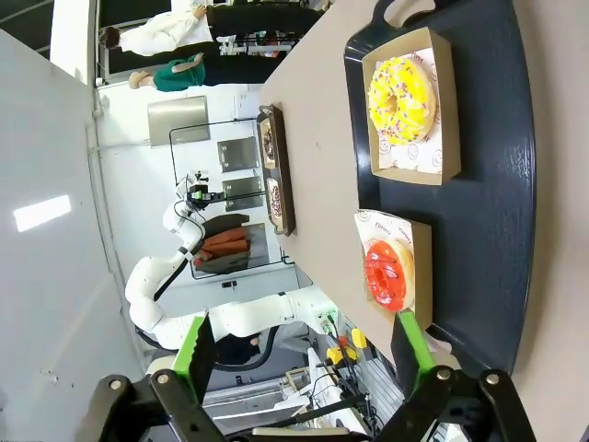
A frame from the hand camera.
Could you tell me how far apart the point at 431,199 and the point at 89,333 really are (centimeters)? 354 cm
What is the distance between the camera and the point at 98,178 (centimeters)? 372 cm
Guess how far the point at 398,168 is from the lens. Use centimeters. 37 cm
